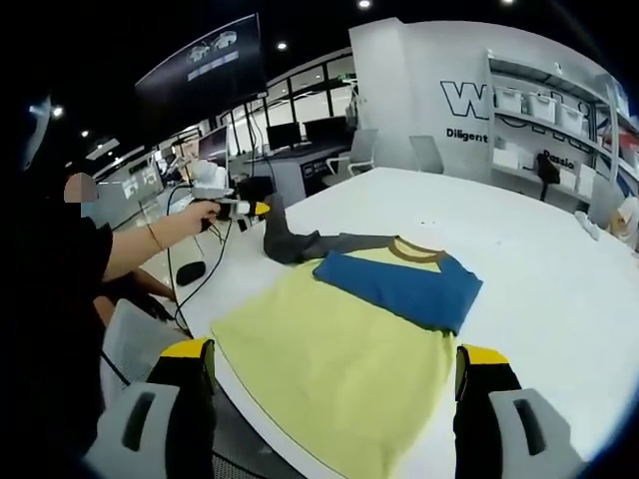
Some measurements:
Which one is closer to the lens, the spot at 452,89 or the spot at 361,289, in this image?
The spot at 361,289
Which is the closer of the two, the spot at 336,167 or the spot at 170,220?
The spot at 170,220
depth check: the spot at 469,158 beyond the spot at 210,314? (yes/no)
Yes
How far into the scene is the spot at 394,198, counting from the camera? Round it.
73 cm
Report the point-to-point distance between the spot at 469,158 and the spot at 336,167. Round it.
165 cm
